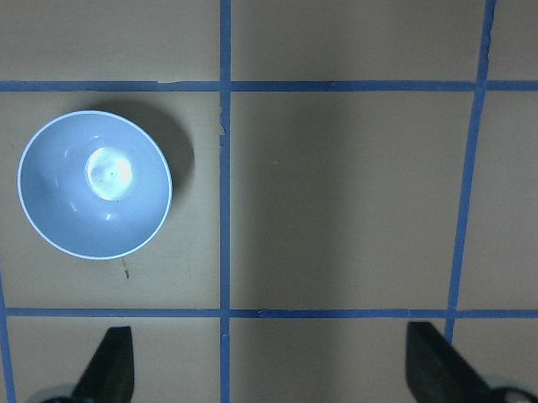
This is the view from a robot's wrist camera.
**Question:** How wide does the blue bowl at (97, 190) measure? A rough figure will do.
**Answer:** 13 centimeters

